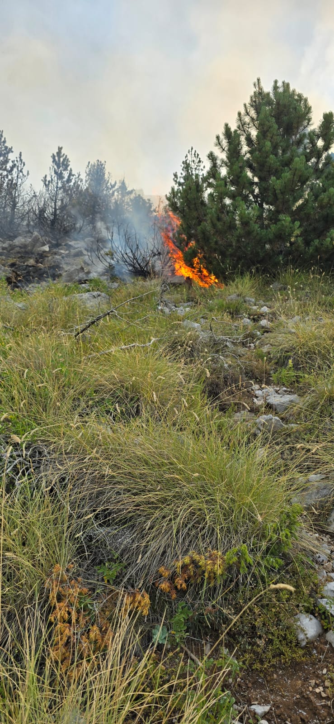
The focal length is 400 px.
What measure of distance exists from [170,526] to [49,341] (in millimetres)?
2167

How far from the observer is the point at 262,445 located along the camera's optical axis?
2859mm

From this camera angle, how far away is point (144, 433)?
8.19ft

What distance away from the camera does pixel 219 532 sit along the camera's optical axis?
1.96 meters

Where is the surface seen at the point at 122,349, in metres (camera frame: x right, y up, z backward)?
(-0.41, 0.12, -3.78)

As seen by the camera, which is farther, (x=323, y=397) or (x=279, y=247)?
(x=279, y=247)

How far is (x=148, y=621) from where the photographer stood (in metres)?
1.78

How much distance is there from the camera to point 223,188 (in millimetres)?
6539

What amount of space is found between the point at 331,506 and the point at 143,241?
441 inches

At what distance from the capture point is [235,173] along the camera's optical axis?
680 cm

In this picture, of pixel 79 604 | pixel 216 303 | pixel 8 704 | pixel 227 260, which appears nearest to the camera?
pixel 8 704

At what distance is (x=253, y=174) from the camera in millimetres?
7219

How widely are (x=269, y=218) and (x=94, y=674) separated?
6.71 meters

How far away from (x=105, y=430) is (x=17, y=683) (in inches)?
50.3

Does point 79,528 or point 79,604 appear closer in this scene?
point 79,604

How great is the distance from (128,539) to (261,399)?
1.96 m

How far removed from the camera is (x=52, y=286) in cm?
580

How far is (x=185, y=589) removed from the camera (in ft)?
6.09

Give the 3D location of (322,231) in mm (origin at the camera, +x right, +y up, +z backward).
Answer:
(2557, 2145, -6637)

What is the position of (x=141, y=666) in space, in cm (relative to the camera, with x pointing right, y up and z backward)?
(-9, -103, -137)

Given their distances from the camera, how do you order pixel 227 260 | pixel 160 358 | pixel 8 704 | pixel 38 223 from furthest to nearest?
pixel 38 223 > pixel 227 260 > pixel 160 358 > pixel 8 704

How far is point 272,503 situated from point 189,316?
3374 mm
